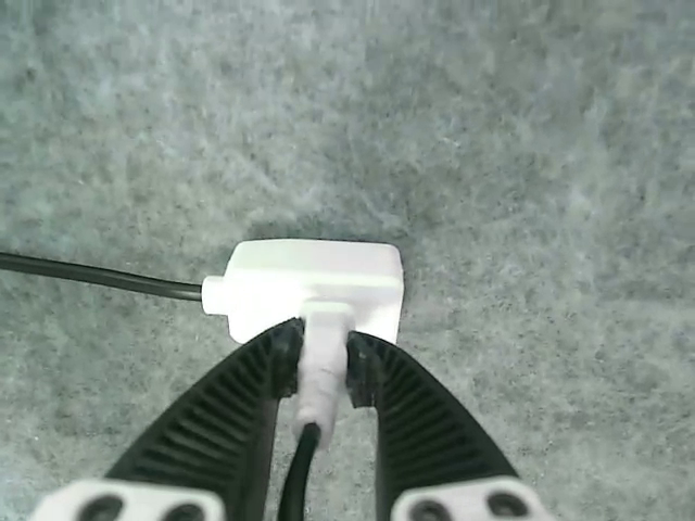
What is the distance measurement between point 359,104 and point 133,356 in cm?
10.8

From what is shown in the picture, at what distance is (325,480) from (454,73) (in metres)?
0.154

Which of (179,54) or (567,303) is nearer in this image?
(179,54)

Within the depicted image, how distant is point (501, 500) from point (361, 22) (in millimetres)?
102

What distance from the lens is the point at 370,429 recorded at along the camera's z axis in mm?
178

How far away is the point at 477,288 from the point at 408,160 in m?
0.047

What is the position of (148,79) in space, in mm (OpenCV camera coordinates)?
(-51, -44, 119)

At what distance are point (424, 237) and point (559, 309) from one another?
0.170ft

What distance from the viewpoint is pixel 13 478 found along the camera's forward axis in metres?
0.188

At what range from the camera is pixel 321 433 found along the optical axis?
10.3 centimetres

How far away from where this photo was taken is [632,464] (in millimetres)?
191

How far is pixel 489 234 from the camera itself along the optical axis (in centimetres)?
14.1

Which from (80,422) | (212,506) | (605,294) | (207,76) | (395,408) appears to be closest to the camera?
(212,506)

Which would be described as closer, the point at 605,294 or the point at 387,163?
the point at 387,163

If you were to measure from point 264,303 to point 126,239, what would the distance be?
1.72 inches

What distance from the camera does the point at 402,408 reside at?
0.098 m

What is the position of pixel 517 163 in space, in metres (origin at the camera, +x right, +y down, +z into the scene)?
(0.042, -0.026, 0.131)

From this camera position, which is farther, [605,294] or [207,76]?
[605,294]

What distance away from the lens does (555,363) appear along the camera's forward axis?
16.6cm

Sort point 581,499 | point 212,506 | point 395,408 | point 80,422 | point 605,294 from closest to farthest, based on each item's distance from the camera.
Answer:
1. point 212,506
2. point 395,408
3. point 605,294
4. point 80,422
5. point 581,499

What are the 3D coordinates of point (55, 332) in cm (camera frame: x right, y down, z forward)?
(-9.5, 2.2, 15.4)

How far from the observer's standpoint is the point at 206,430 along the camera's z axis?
0.291ft

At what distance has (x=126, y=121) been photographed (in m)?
0.123
